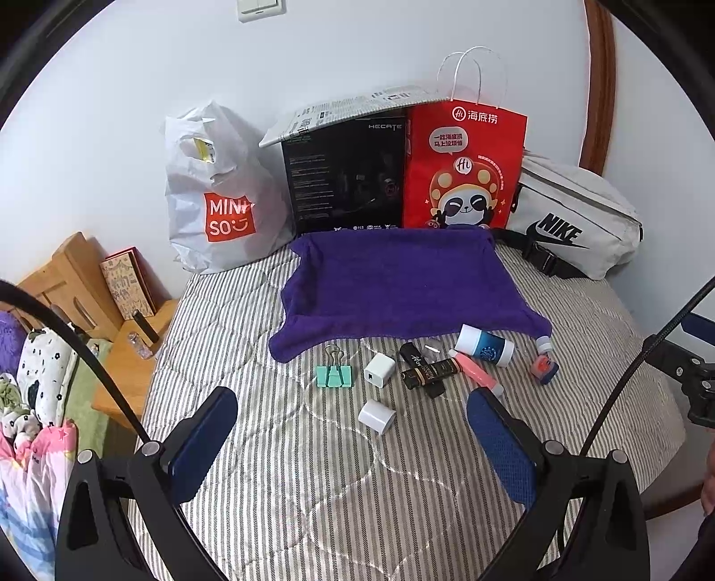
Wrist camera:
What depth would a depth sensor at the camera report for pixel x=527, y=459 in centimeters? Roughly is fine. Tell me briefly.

Depth: 6 cm.

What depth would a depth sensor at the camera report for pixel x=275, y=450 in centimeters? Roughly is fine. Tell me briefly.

Depth: 27 cm.

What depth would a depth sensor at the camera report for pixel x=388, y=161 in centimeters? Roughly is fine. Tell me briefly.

Depth: 43 cm.

